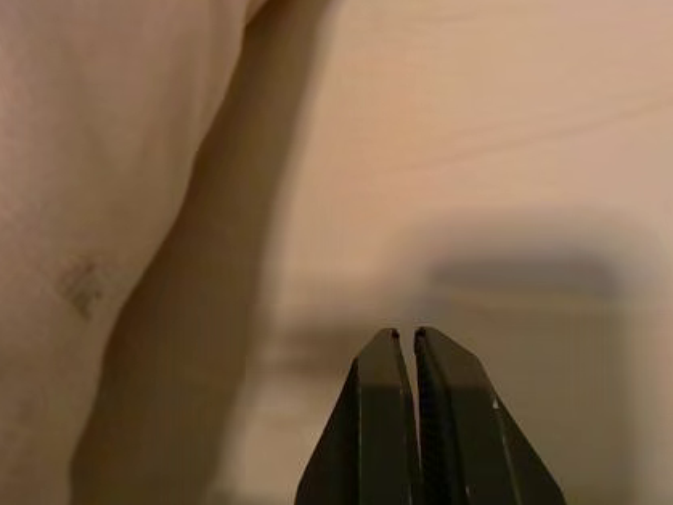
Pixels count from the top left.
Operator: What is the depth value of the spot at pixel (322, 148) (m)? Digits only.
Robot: 0.183
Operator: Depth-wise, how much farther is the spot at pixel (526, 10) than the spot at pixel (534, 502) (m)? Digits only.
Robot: 0.111
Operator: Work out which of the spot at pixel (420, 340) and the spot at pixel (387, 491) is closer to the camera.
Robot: spot at pixel (387, 491)
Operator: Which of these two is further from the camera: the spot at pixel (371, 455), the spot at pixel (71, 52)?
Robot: spot at pixel (71, 52)
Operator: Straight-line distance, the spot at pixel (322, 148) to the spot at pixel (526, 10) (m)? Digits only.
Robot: 0.069
